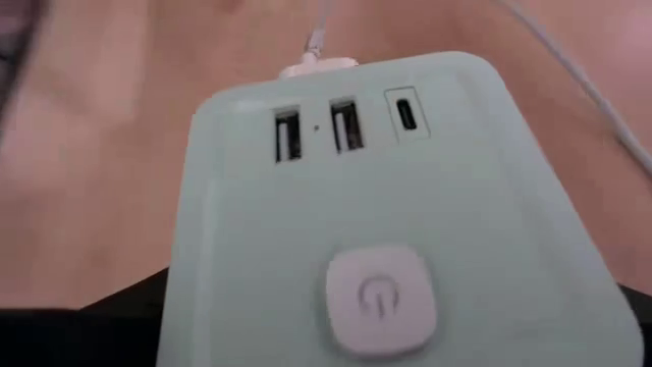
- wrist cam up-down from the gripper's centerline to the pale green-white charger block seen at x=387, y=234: Up 30 mm
